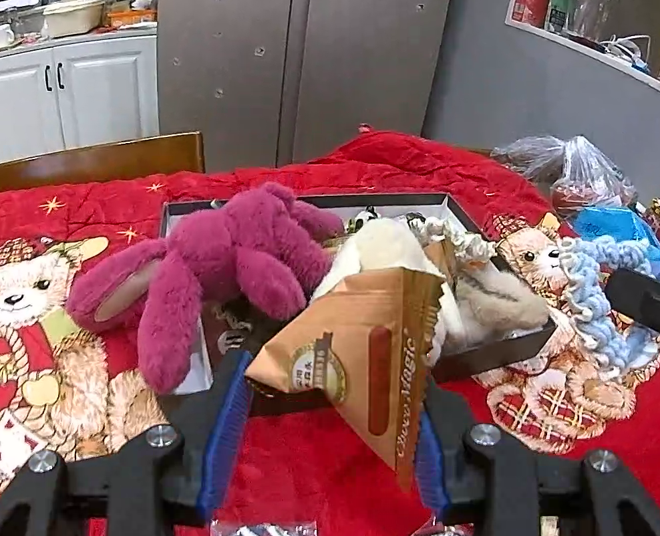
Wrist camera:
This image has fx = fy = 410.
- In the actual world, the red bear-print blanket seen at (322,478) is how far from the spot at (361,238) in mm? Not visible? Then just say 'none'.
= 156
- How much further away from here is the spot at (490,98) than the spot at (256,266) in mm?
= 847
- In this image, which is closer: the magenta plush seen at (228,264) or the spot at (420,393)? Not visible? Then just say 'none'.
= spot at (420,393)
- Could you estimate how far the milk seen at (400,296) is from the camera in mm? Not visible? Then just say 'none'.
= none
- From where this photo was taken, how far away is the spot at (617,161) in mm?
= 701
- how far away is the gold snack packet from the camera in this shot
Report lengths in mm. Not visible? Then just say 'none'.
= 95
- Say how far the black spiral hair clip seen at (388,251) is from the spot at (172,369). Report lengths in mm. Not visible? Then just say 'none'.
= none
